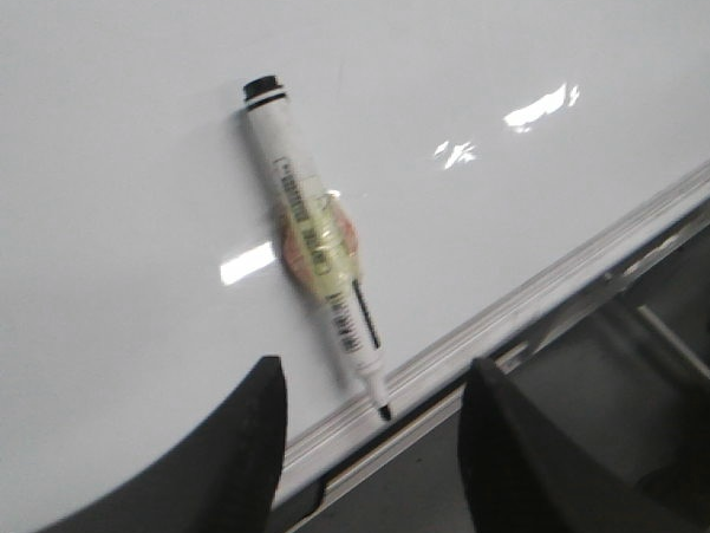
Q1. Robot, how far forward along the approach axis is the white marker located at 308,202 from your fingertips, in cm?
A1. 11.1

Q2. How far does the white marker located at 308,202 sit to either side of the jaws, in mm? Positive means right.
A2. -24

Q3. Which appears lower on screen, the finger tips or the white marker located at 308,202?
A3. the finger tips

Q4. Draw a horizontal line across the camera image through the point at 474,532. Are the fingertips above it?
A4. yes

